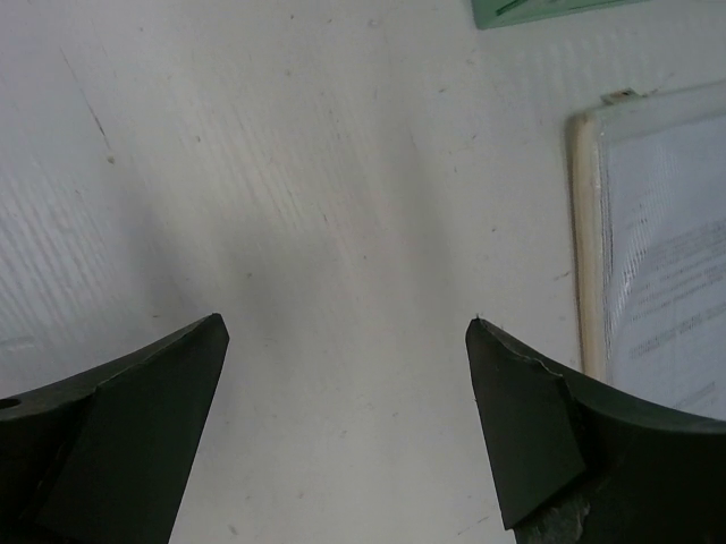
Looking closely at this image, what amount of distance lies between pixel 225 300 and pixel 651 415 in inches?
6.77

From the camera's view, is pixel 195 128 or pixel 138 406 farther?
pixel 195 128

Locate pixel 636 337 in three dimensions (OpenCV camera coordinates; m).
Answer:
(0.200, 0.043, 0.322)

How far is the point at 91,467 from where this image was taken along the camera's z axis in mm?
79

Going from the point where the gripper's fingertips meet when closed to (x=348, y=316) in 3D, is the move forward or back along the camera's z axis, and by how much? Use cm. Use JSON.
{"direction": "forward", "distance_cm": 8.0}

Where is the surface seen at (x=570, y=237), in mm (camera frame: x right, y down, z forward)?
(132, -26, 282)

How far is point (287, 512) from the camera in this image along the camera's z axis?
0.235 meters

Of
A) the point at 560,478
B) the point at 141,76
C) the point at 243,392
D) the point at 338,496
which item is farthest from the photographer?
the point at 338,496

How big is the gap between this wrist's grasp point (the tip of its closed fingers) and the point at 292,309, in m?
0.073

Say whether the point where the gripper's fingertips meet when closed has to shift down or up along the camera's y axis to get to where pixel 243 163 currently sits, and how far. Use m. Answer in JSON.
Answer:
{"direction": "up", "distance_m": 0.067}

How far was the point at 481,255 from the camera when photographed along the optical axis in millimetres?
257

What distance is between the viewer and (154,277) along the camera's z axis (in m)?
0.189

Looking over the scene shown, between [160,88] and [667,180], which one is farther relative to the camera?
[667,180]

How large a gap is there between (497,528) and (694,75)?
33.9 cm

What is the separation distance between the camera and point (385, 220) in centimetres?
22.8

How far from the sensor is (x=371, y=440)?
248 mm

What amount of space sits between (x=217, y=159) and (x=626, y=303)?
0.285m

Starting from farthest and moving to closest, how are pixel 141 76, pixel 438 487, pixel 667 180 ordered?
pixel 667 180 → pixel 438 487 → pixel 141 76

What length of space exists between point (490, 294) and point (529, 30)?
0.489 feet

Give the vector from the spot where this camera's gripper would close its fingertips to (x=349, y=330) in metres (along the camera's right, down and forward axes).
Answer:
(-0.001, 0.010, 0.082)

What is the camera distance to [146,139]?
179 millimetres

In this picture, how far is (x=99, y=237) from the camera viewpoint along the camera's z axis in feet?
0.586

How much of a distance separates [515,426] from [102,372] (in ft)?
0.310

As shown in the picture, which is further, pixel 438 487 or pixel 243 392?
pixel 438 487

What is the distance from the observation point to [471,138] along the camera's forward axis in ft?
0.788

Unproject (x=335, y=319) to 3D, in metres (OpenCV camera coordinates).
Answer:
(-0.014, 0.020, 0.227)

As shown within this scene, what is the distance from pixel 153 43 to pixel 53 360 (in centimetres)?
13.4
